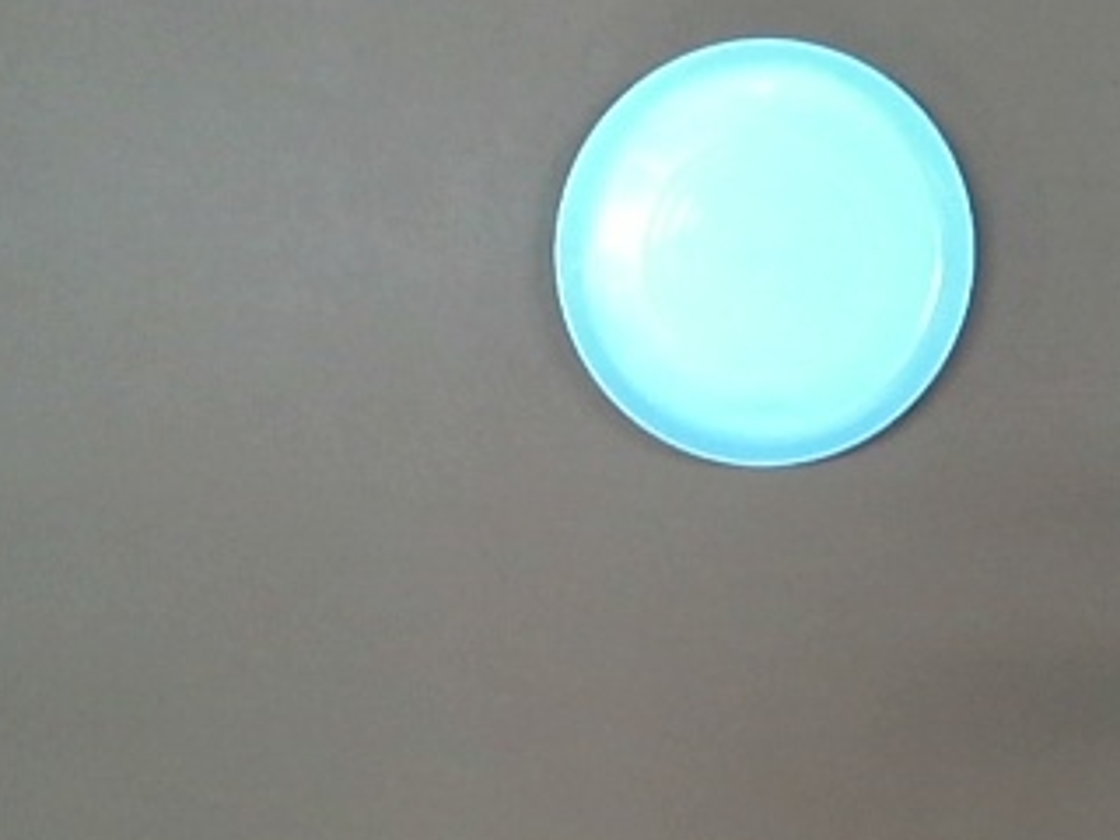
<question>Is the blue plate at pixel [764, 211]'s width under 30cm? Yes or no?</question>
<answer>Yes.</answer>
